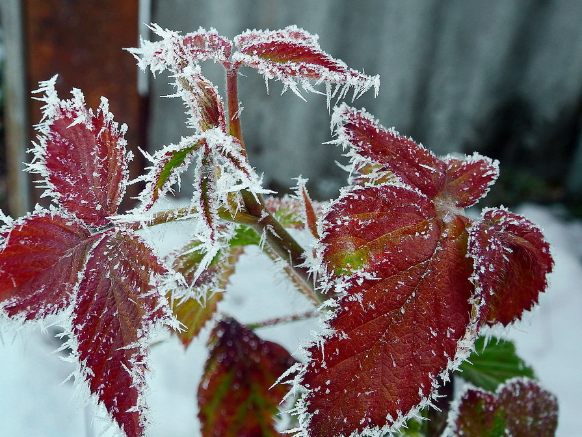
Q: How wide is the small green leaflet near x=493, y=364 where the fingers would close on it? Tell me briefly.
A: Just about 0.021 metres.
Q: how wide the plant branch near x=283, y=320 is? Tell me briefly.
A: Something like 0.002 metres.
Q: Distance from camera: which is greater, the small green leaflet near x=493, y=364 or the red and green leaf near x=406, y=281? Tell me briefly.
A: I'd go with the small green leaflet.
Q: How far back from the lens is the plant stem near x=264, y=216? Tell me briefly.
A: 0.186 metres from the camera.
